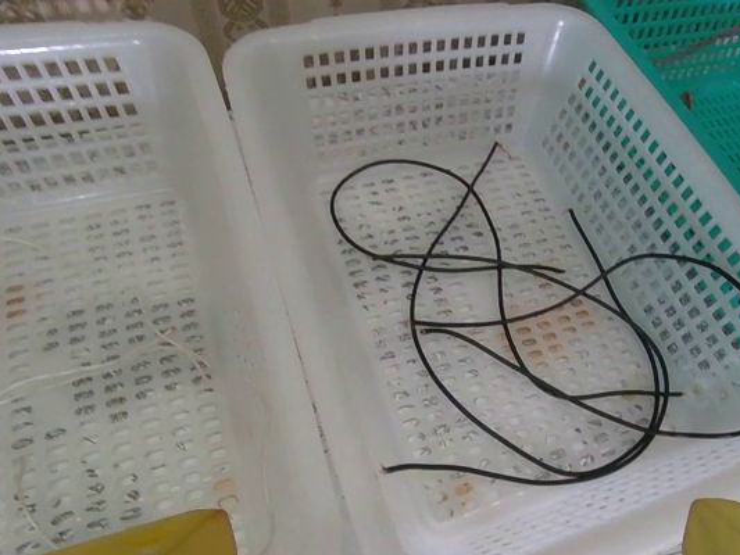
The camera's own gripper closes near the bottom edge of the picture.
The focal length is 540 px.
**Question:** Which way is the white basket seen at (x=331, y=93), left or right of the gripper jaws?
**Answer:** It's left for the white basket seen at (x=331, y=93).

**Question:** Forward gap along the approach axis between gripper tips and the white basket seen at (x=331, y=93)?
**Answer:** The white basket seen at (x=331, y=93) is 13.3 in ahead.

